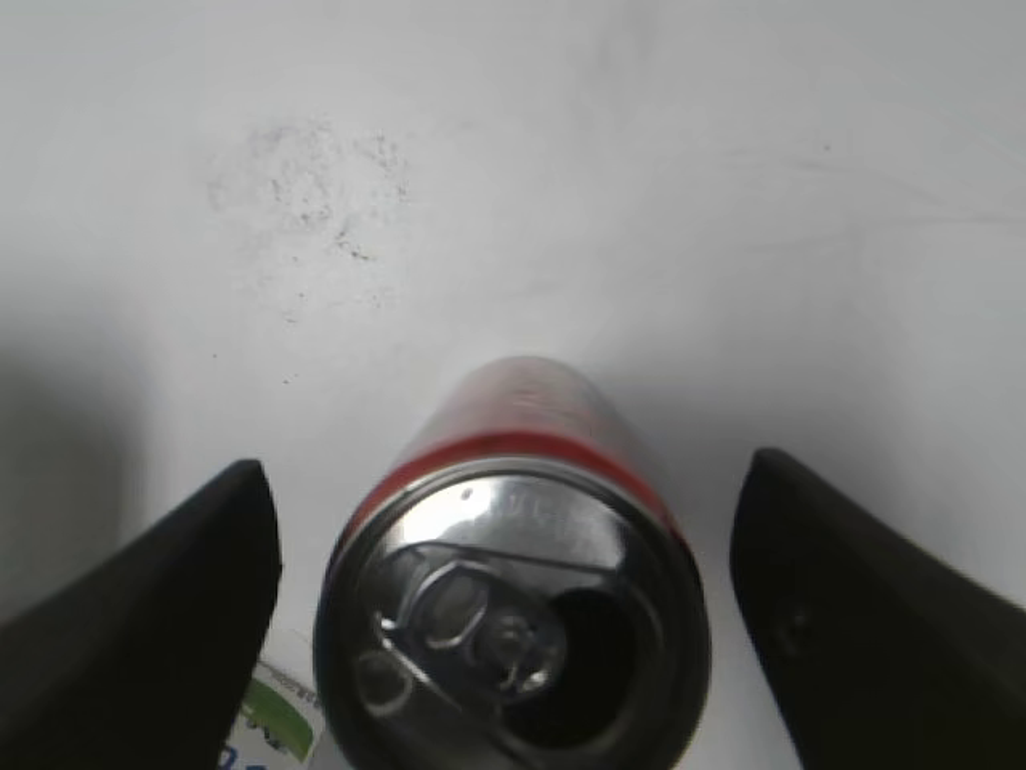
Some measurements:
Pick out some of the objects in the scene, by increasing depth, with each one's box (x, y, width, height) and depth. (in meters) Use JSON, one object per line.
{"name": "red soda can", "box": [314, 358, 396, 412], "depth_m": 0.107}
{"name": "green and white packet", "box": [218, 663, 106, 107], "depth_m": 0.239}

